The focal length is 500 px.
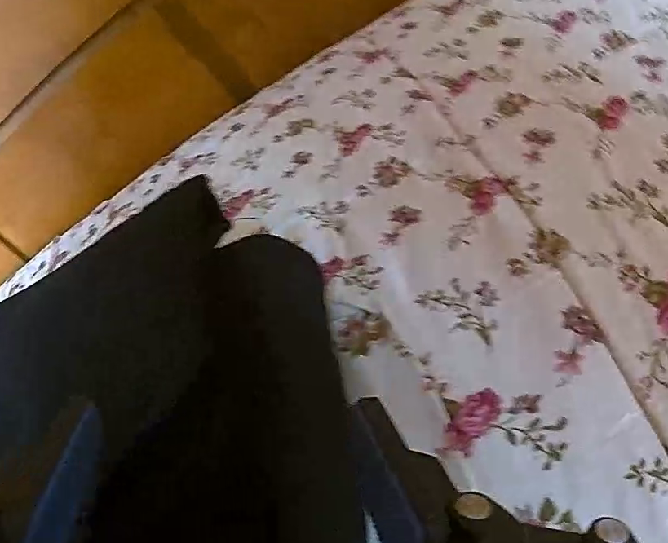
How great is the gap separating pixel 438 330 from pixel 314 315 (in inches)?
2.14

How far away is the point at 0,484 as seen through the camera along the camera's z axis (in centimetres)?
6.8

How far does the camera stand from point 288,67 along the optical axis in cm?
52.4

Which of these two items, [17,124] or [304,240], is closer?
[304,240]

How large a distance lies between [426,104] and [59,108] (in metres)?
0.413

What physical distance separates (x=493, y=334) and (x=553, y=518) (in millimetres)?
80

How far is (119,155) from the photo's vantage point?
0.545 metres

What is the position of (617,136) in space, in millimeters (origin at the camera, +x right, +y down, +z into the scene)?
(154, -68, 228)

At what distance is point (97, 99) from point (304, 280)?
41.4 cm

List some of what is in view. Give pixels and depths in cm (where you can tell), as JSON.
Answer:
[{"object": "bed", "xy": [634, 193], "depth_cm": 20.1}, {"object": "pants", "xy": [194, 405]}]

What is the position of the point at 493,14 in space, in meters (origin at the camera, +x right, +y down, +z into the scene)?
(0.141, -0.206, 0.360)

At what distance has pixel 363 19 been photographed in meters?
0.503

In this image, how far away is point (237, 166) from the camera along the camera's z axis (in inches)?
15.86

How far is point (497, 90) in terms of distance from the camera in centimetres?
30.2

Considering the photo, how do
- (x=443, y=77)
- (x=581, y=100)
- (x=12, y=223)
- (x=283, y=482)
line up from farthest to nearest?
(x=12, y=223), (x=443, y=77), (x=581, y=100), (x=283, y=482)

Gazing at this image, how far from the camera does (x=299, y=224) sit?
314 mm

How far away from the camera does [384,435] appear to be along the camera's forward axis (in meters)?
0.099
